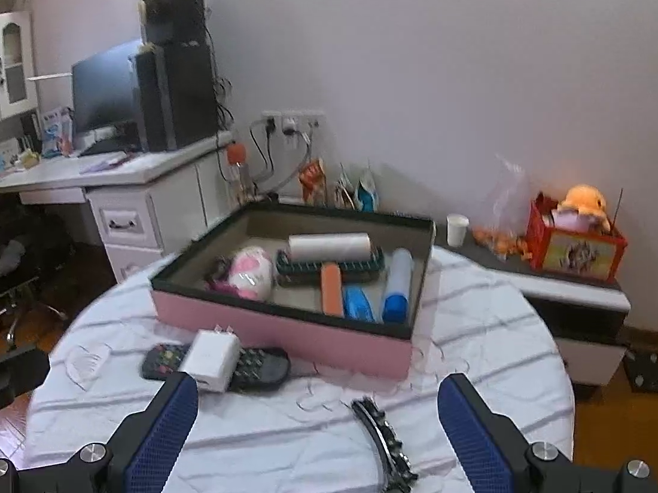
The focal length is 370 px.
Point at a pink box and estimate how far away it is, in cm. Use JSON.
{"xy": [291, 321], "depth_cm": 32.2}
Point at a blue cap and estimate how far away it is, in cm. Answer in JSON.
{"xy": [397, 305], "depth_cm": 36.3}
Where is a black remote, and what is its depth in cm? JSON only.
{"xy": [261, 367], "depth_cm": 31.9}
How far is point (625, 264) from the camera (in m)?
1.02
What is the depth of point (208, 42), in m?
1.12
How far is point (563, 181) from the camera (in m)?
1.00
